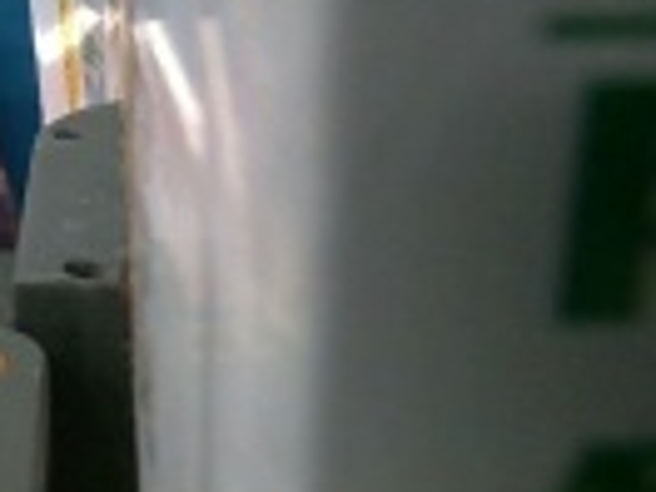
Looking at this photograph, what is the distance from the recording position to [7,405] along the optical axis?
3.05 inches

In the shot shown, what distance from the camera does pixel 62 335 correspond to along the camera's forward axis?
0.091 metres

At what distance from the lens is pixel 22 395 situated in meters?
0.079

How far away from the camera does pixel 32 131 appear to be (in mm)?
358
